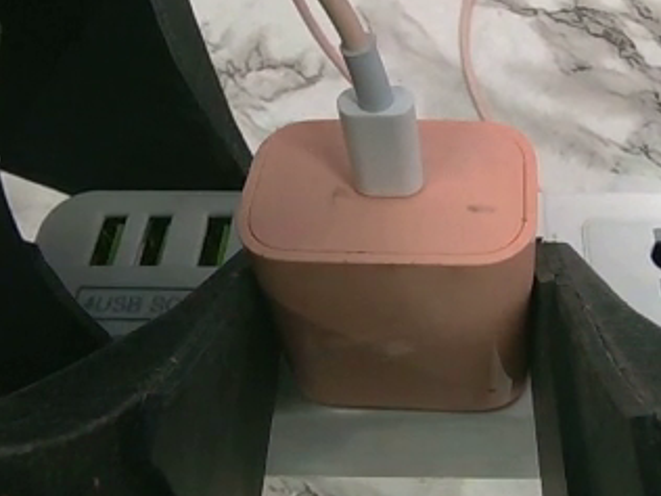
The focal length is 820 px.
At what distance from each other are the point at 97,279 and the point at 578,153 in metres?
0.202

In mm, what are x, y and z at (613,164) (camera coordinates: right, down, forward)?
(108, -32, 301)

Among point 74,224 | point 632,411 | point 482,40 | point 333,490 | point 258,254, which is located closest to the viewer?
point 632,411

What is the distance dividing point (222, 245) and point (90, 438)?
0.099m

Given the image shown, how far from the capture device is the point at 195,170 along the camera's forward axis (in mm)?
171

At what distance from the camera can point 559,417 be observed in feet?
0.363

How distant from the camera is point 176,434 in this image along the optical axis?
8.7 cm

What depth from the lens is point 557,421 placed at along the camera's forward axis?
11.1cm

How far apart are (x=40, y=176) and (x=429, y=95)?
0.581ft

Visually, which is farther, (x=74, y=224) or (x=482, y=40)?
(x=482, y=40)

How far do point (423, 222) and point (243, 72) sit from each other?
0.236 metres

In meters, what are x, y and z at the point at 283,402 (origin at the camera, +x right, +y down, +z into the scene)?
(-0.007, 0.025, 0.142)

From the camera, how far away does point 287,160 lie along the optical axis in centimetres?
12.1

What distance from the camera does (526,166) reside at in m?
0.115

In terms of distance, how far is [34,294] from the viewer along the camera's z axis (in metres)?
0.106

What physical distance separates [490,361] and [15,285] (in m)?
0.067

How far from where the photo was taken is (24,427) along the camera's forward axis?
0.078 metres

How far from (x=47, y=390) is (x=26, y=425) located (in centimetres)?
1.2

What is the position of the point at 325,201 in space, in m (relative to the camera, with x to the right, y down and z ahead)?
(0.000, -0.007, 0.116)

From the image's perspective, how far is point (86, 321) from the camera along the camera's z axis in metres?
0.120

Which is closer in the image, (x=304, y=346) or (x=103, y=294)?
(x=304, y=346)

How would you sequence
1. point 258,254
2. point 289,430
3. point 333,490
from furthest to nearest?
point 333,490
point 289,430
point 258,254

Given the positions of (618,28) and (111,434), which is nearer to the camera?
(111,434)
